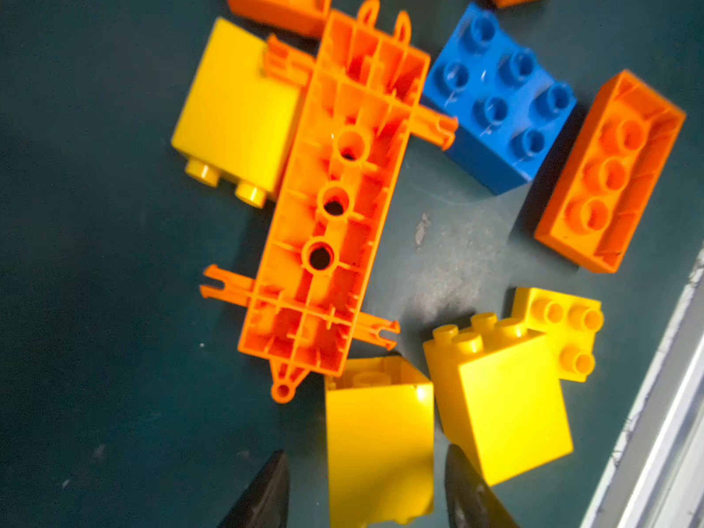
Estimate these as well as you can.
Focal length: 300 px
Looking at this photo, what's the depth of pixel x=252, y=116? About 94mm
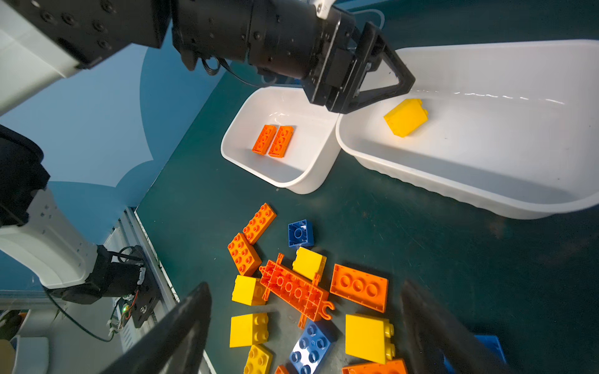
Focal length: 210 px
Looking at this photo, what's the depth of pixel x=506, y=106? About 255mm
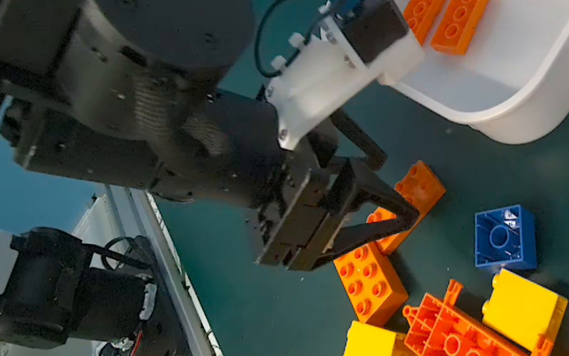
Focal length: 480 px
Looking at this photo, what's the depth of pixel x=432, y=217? About 338mm
